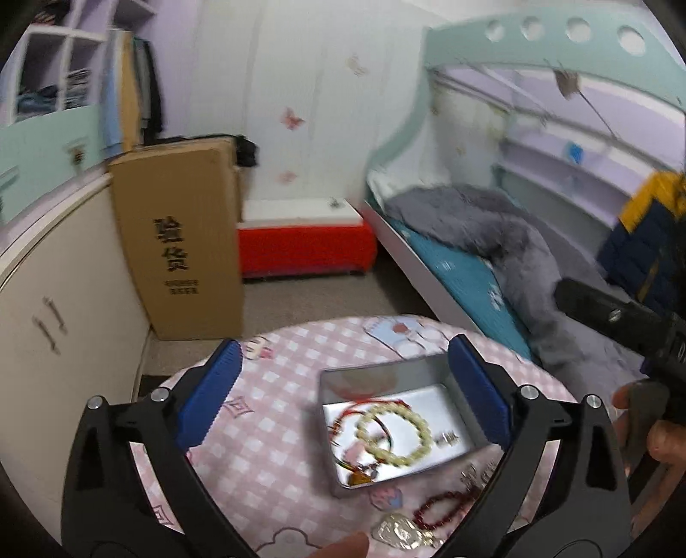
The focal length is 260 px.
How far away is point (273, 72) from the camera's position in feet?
3.706

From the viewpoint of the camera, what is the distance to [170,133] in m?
1.050

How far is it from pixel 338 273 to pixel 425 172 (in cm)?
93.0

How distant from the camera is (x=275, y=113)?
1.272 meters

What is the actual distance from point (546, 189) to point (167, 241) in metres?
2.167

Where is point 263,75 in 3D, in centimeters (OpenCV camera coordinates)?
(-44.5, -102.9, 112.1)

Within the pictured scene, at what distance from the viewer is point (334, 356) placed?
276 millimetres

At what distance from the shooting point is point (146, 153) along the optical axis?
0.652 m

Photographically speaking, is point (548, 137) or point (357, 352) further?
point (548, 137)

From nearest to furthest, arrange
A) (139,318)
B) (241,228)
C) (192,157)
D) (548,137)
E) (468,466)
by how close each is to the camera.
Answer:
(468,466)
(192,157)
(139,318)
(241,228)
(548,137)

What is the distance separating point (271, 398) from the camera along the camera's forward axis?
0.728 feet

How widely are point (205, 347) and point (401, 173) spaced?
5.091 ft

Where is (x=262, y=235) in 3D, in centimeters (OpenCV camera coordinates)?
(-41.1, -14.5, 126.2)

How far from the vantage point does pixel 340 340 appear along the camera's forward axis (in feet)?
0.975

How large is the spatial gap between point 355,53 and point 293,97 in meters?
0.457

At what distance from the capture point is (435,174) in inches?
69.23

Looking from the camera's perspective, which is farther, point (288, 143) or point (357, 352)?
point (288, 143)
